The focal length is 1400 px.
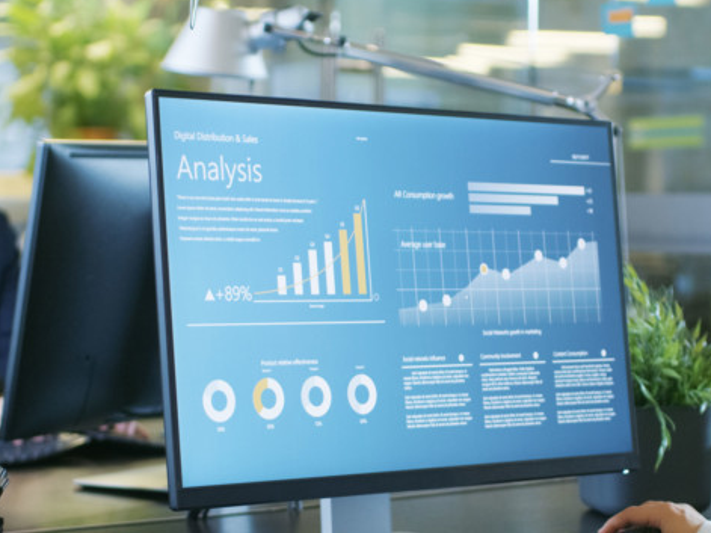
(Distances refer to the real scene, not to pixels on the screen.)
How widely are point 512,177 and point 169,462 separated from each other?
0.50m

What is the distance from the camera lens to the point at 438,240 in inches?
57.3

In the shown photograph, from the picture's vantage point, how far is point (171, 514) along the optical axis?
183 centimetres

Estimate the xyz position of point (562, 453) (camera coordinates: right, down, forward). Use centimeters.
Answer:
(22, 20, 149)

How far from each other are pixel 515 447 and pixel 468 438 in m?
0.06

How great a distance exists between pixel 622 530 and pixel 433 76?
91cm

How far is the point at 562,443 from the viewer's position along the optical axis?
4.91ft

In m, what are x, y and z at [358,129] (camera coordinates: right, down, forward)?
(0.00, -0.14, 1.42)

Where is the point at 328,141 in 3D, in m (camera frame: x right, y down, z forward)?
(-0.03, -0.12, 1.40)

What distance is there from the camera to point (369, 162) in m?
1.42

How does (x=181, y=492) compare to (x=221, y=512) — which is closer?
(x=181, y=492)

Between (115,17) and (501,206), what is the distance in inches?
99.6

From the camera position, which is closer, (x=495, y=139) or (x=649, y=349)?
(x=495, y=139)

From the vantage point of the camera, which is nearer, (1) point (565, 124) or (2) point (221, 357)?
(2) point (221, 357)

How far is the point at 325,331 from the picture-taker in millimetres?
1367

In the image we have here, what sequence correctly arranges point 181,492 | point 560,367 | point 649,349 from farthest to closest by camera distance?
point 649,349, point 560,367, point 181,492

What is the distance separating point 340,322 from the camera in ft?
4.52

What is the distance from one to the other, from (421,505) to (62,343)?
524 mm

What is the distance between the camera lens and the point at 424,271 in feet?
4.72

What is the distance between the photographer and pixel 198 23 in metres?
2.34

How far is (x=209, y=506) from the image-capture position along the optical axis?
1.26 meters

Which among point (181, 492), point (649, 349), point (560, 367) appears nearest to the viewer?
point (181, 492)

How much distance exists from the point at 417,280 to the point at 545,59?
127 inches
